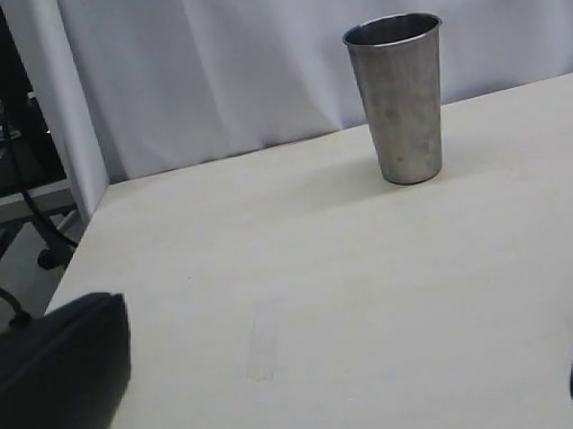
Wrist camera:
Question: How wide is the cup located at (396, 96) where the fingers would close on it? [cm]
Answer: approx. 7.3cm

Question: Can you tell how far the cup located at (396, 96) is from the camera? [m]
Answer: approx. 0.496m

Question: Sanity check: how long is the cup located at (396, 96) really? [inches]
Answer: approx. 6.5in

